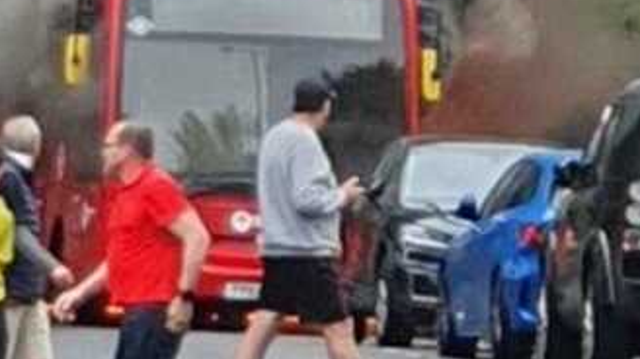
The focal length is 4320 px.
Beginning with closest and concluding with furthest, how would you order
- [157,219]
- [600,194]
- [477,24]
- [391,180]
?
[157,219]
[600,194]
[391,180]
[477,24]

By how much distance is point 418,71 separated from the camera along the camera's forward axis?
3635 cm

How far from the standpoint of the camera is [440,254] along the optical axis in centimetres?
3307

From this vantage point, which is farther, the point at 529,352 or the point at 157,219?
the point at 529,352

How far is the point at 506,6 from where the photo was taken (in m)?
46.2

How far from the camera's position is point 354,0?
36.5 m

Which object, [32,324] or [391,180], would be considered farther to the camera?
[391,180]

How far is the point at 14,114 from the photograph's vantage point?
139 feet

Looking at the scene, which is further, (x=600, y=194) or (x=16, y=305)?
(x=600, y=194)

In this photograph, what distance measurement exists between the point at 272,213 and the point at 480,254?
377 inches

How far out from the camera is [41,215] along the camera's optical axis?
37448 mm

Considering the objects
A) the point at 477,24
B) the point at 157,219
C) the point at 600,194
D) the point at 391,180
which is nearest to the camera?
the point at 157,219

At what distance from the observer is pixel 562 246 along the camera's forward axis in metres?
27.8

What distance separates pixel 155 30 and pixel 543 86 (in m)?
12.7

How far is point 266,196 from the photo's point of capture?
21375 millimetres

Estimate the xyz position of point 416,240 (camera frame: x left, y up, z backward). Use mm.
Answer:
(-748, -476, -33531)

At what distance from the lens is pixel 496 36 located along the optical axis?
151ft

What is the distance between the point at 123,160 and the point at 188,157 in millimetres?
16784

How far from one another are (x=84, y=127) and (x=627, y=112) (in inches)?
443

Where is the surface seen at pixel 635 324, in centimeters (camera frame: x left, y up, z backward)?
(-192, -88, -2637)

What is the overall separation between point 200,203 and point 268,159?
47.3ft

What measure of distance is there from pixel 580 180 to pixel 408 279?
6.28 meters

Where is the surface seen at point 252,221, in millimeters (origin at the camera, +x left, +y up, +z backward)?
(555, -346, -35622)
